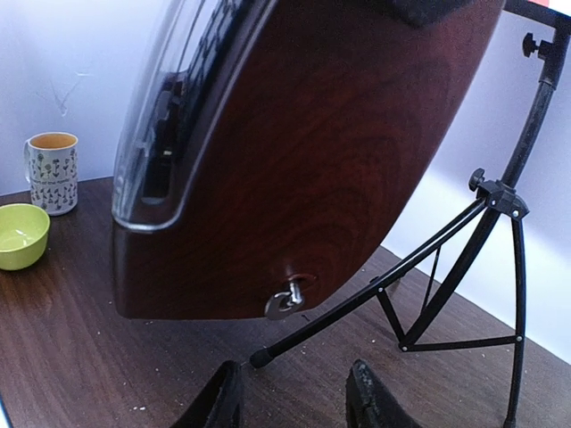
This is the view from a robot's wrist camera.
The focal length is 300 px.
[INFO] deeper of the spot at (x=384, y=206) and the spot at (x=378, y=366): the spot at (x=378, y=366)
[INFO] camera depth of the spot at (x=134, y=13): 468 millimetres
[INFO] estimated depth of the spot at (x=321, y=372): 324 millimetres
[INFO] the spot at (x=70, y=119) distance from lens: 481 millimetres
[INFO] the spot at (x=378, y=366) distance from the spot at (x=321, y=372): 84 millimetres
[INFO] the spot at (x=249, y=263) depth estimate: 89 millimetres
